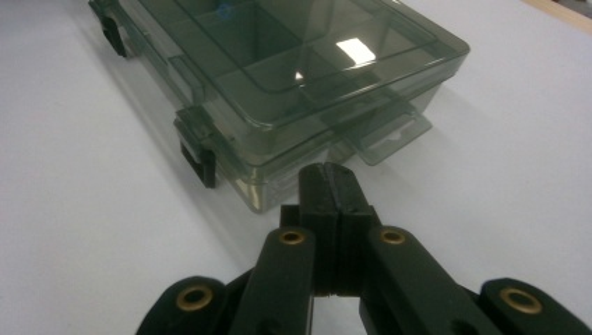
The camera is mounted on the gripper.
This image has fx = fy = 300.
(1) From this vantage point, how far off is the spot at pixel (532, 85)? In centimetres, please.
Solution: 21.8
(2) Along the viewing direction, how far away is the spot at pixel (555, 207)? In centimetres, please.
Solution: 16.0
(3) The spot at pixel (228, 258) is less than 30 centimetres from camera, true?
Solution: yes
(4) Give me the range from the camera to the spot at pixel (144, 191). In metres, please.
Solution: 0.144
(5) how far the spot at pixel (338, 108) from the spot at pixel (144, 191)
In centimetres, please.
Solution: 9.9
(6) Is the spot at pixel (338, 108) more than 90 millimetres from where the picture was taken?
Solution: yes
